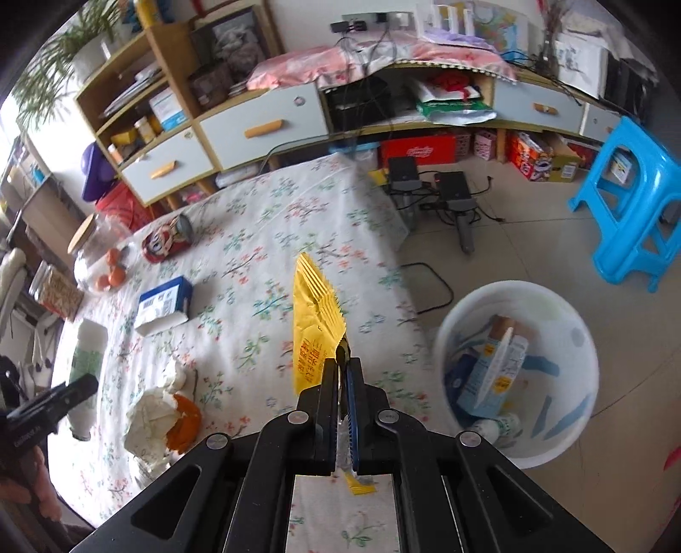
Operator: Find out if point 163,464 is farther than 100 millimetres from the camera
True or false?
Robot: true
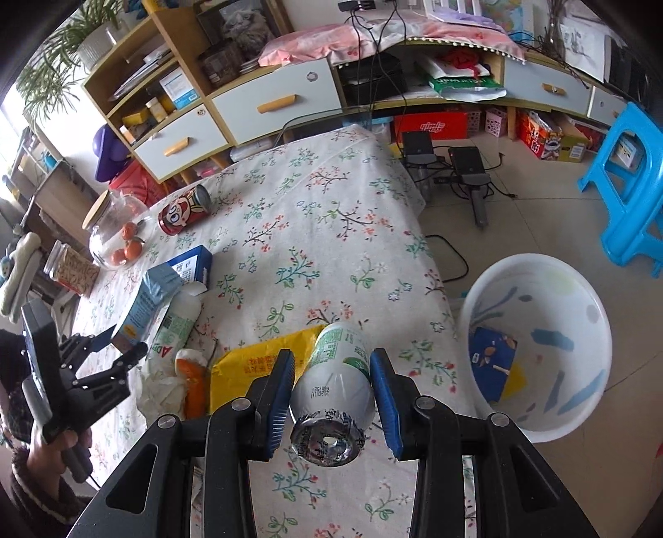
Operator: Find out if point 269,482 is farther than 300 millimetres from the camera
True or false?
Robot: false
